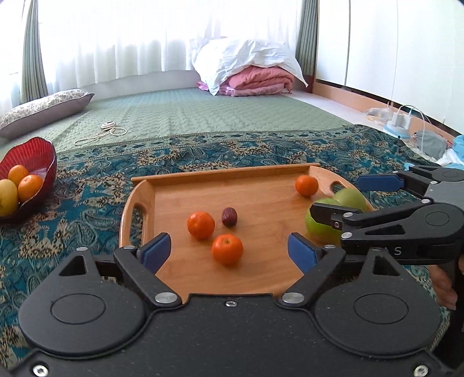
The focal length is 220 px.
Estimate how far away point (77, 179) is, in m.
0.377
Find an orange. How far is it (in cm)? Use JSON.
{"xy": [200, 223], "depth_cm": 26.0}
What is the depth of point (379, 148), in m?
0.613
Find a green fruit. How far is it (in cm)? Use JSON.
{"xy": [351, 198], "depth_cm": 27.6}
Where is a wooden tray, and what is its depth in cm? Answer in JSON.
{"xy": [268, 204], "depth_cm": 34.0}
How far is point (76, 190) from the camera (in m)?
0.355
